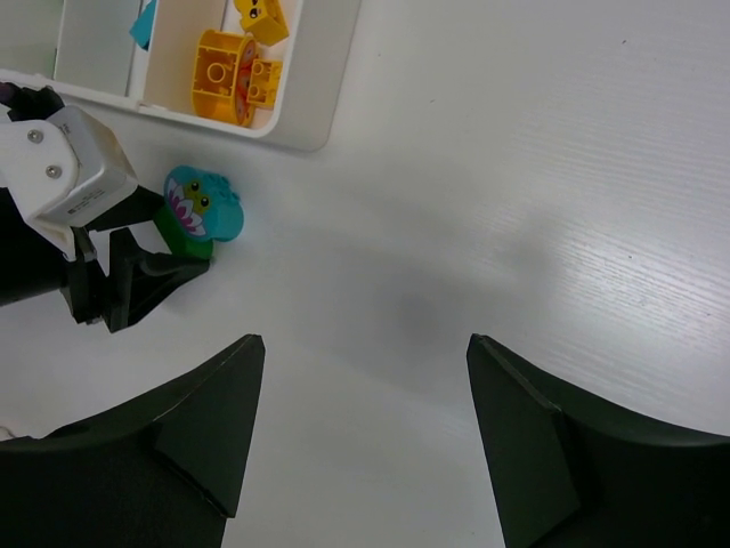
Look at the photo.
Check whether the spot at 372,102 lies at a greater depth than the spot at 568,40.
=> yes
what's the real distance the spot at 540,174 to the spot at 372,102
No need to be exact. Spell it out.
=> thirteen centimetres
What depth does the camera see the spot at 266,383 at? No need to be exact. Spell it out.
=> thirty-seven centimetres
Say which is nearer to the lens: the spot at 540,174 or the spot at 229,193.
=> the spot at 540,174
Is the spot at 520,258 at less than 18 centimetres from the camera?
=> no
